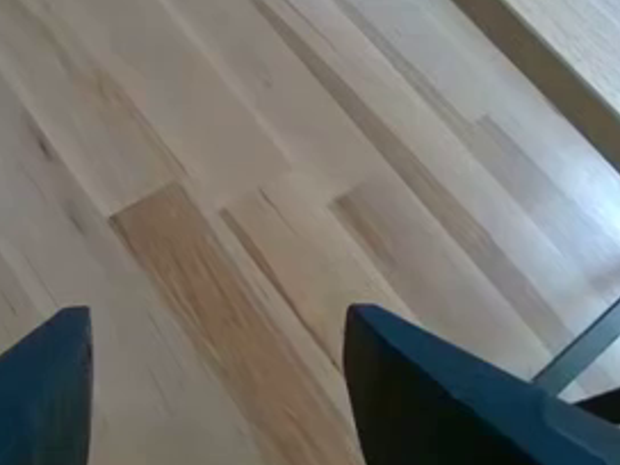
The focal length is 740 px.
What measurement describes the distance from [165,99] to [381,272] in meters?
0.124

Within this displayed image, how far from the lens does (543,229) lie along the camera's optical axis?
384 mm

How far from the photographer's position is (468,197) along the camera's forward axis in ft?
1.229

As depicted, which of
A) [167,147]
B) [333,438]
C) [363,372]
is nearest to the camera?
[363,372]

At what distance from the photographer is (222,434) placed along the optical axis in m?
0.278

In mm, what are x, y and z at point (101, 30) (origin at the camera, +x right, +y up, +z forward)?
(-98, 95, 334)

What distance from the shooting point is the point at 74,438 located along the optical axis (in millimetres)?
85

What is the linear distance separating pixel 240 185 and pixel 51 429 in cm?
25.5

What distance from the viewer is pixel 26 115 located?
30.0 cm

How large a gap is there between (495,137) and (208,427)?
0.215 meters

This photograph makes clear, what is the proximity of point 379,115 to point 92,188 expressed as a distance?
0.492 feet

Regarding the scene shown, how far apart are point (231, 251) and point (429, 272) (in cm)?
9.2

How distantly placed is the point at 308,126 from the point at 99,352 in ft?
0.490

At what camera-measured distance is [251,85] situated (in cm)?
35.3

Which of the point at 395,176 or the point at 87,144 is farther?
the point at 395,176

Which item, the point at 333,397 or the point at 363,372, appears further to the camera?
the point at 333,397

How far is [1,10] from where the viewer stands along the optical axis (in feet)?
1.043

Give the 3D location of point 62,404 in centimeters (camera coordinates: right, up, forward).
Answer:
(-2.8, -1.9, 7.9)

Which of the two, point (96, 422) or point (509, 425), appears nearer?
point (509, 425)

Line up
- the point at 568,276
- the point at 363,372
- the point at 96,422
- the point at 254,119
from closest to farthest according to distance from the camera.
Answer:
the point at 363,372 → the point at 96,422 → the point at 254,119 → the point at 568,276

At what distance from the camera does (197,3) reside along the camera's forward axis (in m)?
0.363

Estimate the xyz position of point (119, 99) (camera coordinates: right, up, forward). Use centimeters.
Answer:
(-8.6, 6.0, 32.2)

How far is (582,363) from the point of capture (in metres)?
0.356
